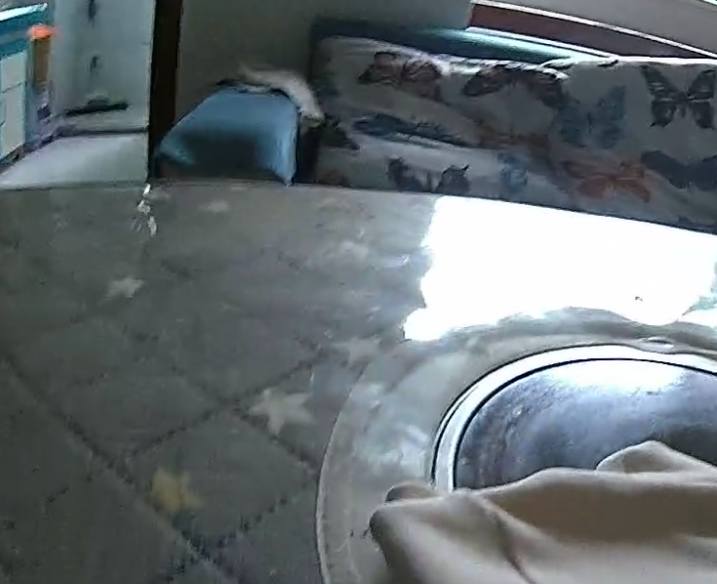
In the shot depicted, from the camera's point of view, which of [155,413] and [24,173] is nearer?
[155,413]

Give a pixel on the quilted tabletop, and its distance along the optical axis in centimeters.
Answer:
(20, 413), 27.0 centimeters

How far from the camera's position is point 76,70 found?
3938mm

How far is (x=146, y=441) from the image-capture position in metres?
0.257

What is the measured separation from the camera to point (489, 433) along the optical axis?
279 mm

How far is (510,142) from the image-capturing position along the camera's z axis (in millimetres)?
1687

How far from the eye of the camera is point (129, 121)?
365.6cm

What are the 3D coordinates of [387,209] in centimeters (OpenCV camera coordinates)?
(1.9, -5.9, 51.3)

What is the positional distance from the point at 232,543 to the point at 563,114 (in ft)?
5.397

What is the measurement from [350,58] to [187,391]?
5.072 feet

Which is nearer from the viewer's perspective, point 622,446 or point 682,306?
point 622,446

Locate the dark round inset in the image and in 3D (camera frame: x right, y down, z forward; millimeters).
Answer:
(635, 403), at (123, 47, 305)

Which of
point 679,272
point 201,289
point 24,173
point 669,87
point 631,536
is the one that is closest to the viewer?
point 631,536

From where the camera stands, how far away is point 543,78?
1.692m

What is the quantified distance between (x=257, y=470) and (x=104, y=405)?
0.247 ft

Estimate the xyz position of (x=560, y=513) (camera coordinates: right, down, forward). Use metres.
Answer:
(0.060, 0.066, 0.204)

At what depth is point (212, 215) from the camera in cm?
47.8

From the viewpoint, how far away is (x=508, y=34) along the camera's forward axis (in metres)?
1.923

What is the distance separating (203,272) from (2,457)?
0.559 feet
